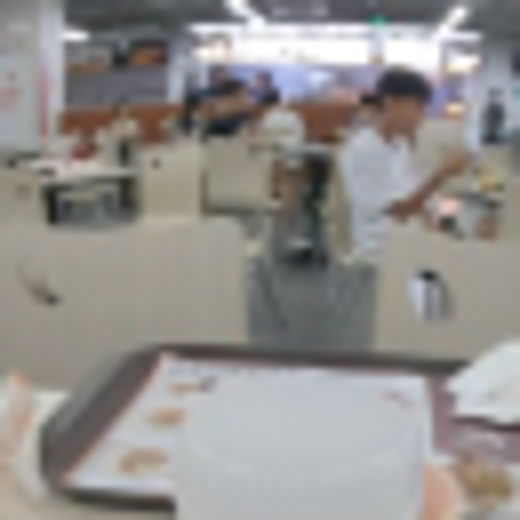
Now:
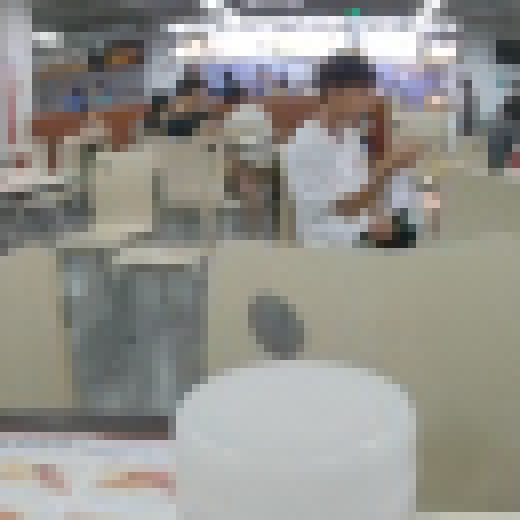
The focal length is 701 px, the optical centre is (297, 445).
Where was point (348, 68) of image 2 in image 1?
[407, 80]
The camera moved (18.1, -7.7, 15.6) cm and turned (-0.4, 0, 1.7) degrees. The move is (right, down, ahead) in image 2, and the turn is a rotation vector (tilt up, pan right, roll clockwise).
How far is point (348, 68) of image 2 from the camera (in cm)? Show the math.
In image 1: (407, 80)
Lens distortion: too large to triangulate
Estimated depth ≈ 220.2 cm
